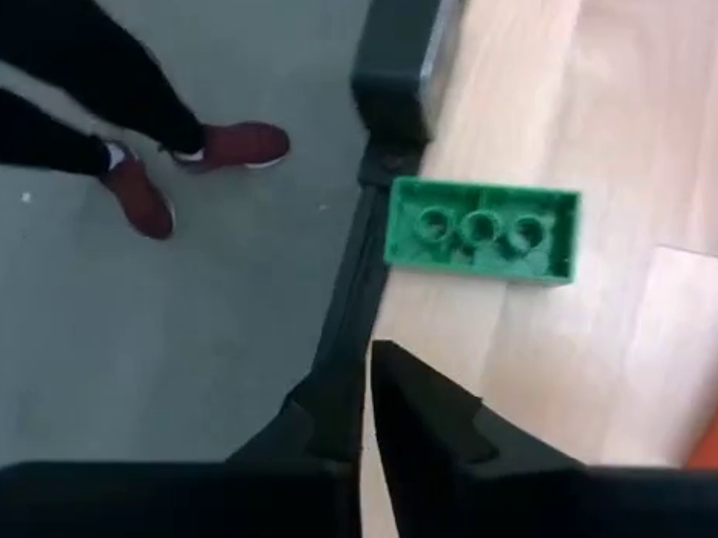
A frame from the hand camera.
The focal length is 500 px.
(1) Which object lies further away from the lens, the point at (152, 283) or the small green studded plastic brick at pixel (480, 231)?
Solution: the point at (152, 283)
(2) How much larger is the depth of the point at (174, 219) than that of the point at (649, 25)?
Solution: about 894 millimeters
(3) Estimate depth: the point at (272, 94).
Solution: about 1095 millimeters
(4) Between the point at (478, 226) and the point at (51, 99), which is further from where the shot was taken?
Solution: the point at (51, 99)
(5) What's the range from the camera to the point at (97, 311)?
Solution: about 1086 millimeters
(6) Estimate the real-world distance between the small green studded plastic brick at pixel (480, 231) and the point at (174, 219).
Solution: about 1020 millimeters
